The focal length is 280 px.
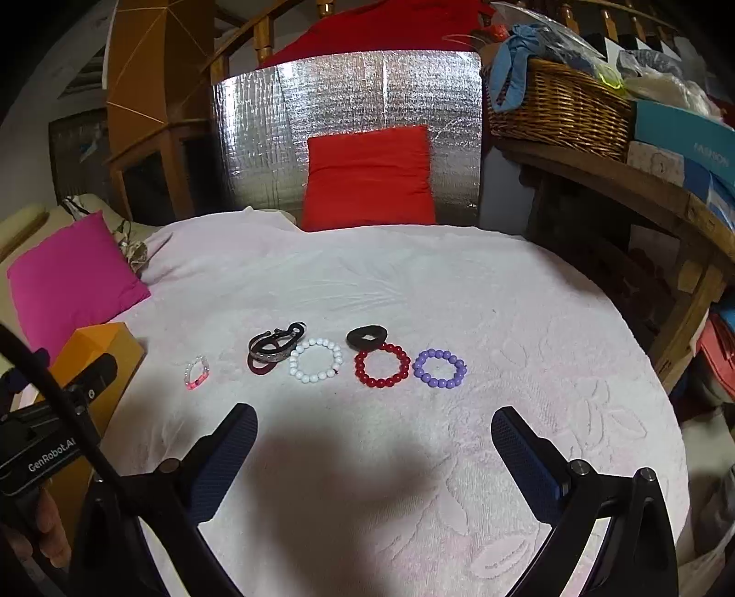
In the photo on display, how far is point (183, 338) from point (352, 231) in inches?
17.36

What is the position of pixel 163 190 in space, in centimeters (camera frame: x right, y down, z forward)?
(-78.3, -49.8, 75.9)

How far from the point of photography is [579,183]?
1.350 feet

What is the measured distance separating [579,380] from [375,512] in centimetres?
27.3

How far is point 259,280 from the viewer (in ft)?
1.626

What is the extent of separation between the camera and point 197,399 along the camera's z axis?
0.283 meters

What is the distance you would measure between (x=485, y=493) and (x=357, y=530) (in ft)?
0.357

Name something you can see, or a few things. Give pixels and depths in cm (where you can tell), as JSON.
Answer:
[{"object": "red bead bracelet", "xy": [381, 365]}, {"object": "red cushion", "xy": [370, 177], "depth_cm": 77.6}, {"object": "black clasp", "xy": [273, 346], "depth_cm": 34.4}, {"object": "wicker basket", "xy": [559, 108]}, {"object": "clear-and-pink bead bracelet", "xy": [195, 372]}, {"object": "purple bead bracelet", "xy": [438, 368]}]

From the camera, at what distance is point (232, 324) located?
1.273 feet

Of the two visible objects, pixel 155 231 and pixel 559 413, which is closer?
pixel 559 413

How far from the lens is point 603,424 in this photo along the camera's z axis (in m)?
0.217

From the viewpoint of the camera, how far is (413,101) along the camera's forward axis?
2.357 feet

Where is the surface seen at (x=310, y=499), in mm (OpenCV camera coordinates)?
(-50, 146, 197)

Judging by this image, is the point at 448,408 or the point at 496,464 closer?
the point at 496,464

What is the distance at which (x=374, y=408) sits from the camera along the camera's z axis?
26.8 centimetres

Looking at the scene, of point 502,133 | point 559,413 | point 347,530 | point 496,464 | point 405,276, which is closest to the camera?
point 347,530

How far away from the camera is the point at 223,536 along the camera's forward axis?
0.163 m

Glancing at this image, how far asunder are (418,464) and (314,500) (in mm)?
93
